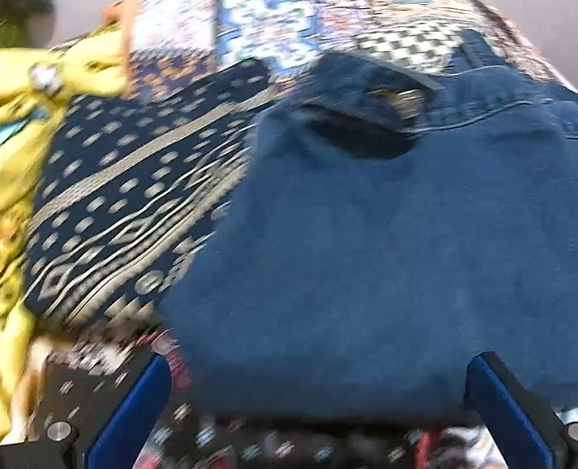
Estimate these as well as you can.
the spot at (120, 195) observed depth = 218 mm.
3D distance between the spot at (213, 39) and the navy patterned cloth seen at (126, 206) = 263 mm.
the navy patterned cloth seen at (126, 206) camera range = 214 mm.
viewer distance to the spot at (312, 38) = 413 mm.
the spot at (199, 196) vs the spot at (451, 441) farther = The spot at (199, 196).
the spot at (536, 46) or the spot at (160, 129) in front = The spot at (160, 129).
